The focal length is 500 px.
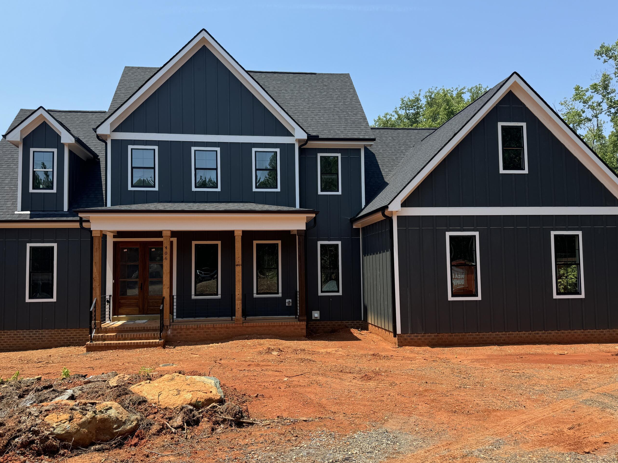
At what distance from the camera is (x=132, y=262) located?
15.7 meters

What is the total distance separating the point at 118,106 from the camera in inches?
606

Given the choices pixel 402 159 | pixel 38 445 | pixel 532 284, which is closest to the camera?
pixel 38 445

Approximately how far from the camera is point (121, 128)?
15128 mm

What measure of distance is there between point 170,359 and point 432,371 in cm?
579

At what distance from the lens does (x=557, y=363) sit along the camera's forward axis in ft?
36.3

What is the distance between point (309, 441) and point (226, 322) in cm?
870

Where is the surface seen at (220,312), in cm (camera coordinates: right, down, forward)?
(-279, 256, 1558)

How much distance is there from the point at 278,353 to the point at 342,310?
190 inches

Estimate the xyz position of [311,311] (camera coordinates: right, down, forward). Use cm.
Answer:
(8, 264, 1638)

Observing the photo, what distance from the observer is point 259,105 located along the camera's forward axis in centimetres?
1609

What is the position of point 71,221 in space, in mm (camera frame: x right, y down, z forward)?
(-7016, -304, 14442)

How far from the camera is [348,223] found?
16876 millimetres

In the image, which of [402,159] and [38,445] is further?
[402,159]

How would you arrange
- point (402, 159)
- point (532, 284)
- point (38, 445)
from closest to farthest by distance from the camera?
1. point (38, 445)
2. point (532, 284)
3. point (402, 159)

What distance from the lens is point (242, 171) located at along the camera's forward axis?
52.1 ft

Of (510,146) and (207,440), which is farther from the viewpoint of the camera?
(510,146)

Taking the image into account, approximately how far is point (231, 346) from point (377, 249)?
5151 mm

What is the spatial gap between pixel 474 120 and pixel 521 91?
174 centimetres

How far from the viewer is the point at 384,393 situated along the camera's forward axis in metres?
8.32

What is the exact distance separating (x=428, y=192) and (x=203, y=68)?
808 cm

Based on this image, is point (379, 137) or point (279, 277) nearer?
point (279, 277)

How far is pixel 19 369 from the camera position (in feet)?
34.3
